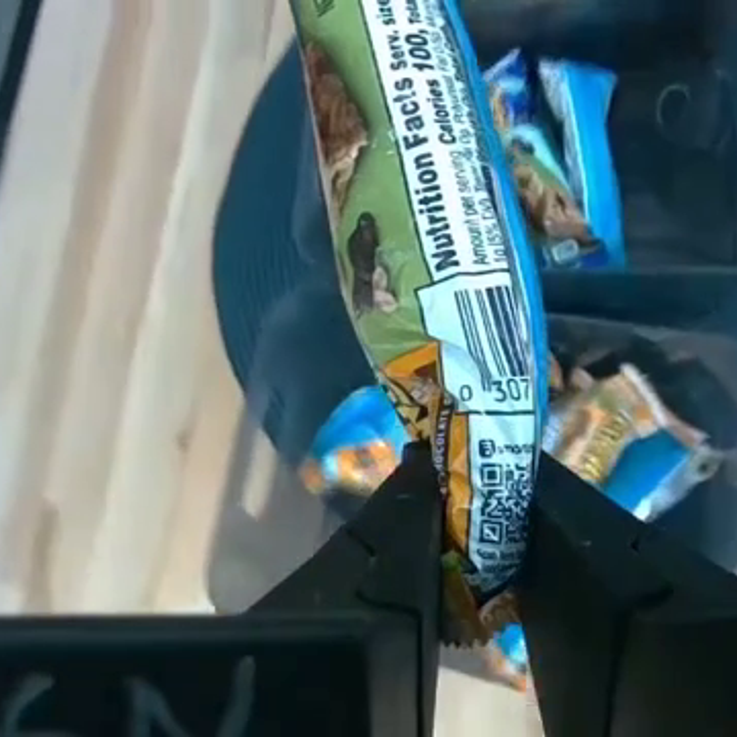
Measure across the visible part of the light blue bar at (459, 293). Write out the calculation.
Physical span ≈ 2.8 cm
Edge pixels: (352, 324), (535, 272)
Span in pixels = sqrt((535 - 352)^2 + (324 - 272)^2) = 190 px
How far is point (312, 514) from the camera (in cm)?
32.1
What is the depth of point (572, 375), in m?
0.27
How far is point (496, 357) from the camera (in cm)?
9.0
